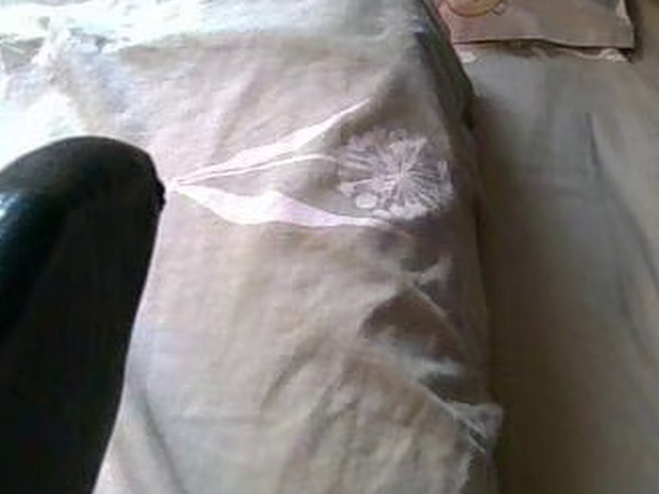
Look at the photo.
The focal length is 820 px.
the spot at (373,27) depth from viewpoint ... 441 mm
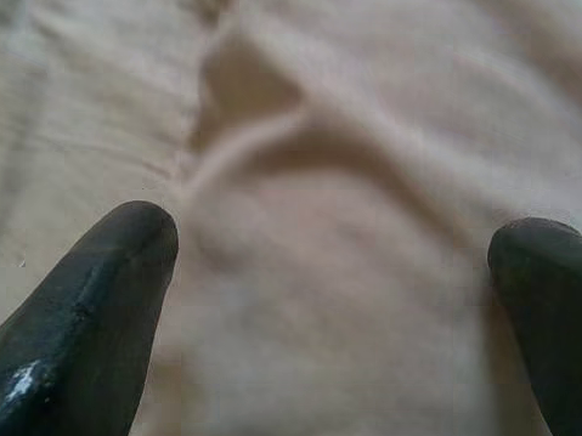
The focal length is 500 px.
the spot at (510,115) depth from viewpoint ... 110 mm
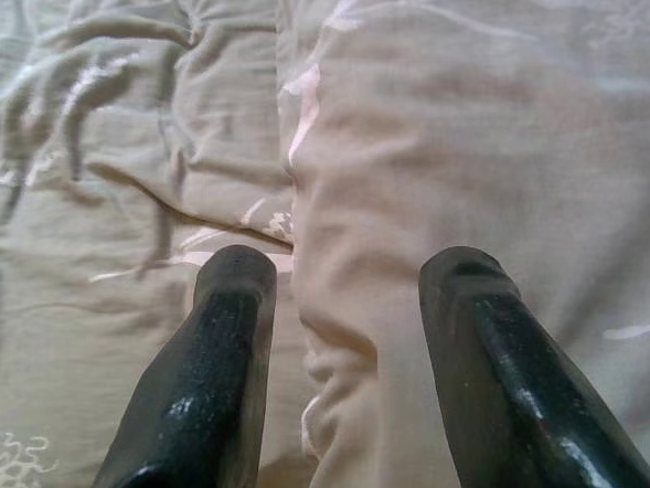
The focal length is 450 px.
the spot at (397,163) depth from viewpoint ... 180 mm
